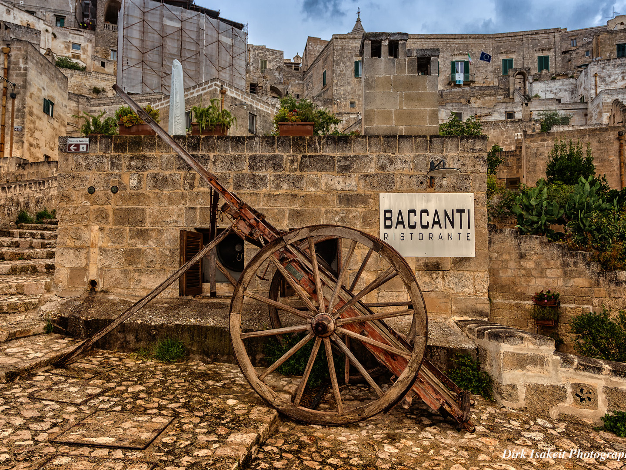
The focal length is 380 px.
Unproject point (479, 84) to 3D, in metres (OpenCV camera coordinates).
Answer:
(16.27, -14.72, 37.59)

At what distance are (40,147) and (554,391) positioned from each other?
74.8 ft

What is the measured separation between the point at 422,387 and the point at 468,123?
19.7 metres

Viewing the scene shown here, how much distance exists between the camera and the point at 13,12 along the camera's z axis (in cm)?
3251

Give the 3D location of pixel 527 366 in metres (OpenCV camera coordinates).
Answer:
(2.12, 1.30, 3.80)

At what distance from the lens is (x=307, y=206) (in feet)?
16.8

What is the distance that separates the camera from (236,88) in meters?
18.5

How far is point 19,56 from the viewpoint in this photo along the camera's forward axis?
57.0 ft

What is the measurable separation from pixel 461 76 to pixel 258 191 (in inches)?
1469

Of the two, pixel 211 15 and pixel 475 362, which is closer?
pixel 475 362

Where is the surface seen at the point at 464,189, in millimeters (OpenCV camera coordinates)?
(1985, -602, 5031)

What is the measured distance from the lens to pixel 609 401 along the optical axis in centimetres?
370

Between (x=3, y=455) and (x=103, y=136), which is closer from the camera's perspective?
(x=3, y=455)

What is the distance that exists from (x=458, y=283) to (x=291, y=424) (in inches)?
114

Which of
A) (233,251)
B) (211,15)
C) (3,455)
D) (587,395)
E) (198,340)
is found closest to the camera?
(3,455)

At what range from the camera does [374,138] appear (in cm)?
510

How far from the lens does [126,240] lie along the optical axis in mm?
5219

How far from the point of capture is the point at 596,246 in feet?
33.4

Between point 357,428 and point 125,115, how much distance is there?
4.99 meters

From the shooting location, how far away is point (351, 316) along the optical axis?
3.45m

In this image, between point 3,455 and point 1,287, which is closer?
point 3,455

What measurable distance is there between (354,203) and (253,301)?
192 centimetres

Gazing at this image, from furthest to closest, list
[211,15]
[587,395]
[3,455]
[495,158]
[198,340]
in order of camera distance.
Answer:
[211,15], [495,158], [198,340], [587,395], [3,455]
